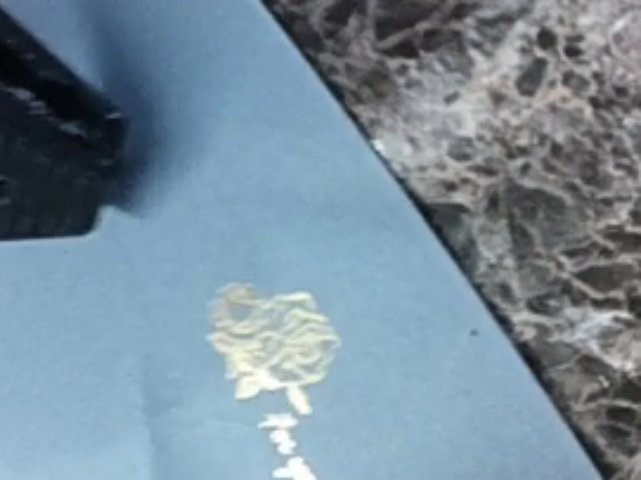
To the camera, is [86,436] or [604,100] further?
[86,436]

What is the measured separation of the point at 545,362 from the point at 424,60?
0.150 ft

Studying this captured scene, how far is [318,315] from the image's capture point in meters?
0.12

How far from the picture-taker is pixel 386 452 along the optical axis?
0.359 ft

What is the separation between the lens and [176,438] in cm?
12.7

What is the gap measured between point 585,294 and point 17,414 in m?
0.10

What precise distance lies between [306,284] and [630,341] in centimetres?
4.7

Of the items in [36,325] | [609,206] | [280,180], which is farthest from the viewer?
[36,325]

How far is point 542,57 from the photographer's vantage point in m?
0.11

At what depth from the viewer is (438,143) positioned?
0.370 feet

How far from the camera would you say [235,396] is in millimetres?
122

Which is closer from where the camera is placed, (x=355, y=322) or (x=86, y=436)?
(x=355, y=322)

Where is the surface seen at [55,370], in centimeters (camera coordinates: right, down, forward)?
(-4.8, 2.4, 14.1)

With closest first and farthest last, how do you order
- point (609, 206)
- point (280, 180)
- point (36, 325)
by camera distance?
point (609, 206) < point (280, 180) < point (36, 325)

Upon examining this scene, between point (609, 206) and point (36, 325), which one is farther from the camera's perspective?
point (36, 325)

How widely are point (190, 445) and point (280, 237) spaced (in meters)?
0.04

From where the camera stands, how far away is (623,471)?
9.6 centimetres

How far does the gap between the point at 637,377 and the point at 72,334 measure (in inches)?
3.74

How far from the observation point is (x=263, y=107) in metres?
0.12

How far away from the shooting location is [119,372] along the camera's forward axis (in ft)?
0.44

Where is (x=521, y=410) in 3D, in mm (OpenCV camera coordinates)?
(26, 22, 102)

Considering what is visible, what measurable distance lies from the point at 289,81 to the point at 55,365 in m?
0.07

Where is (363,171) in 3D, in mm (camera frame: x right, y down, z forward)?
(6, -10, 116)
